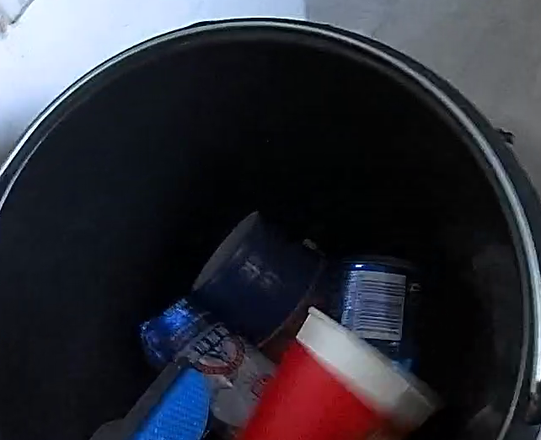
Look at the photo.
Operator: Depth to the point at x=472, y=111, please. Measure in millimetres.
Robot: 179 millimetres
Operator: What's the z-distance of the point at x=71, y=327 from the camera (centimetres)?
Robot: 25.9 centimetres
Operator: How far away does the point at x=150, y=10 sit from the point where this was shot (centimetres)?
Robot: 45.6 centimetres
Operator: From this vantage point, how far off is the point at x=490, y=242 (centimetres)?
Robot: 18.0 centimetres
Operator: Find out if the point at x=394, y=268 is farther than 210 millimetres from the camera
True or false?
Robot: true
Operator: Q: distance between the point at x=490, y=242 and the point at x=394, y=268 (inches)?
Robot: 3.9 inches
